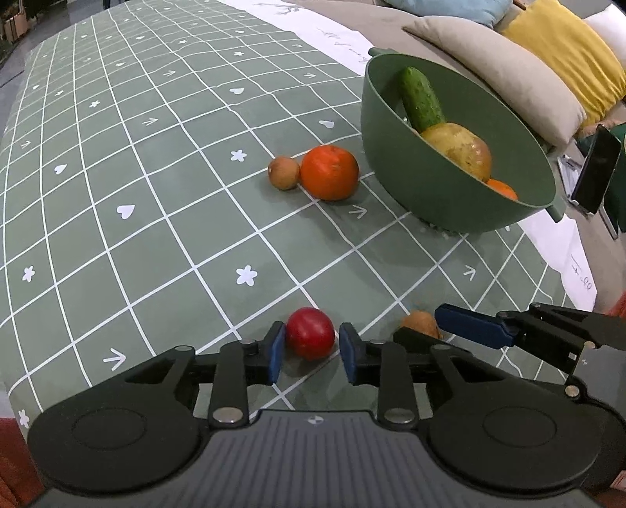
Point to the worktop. (156, 234)
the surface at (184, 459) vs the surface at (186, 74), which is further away The surface at (186, 74)
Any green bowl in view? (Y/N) Y
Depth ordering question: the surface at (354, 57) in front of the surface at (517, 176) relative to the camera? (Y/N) N
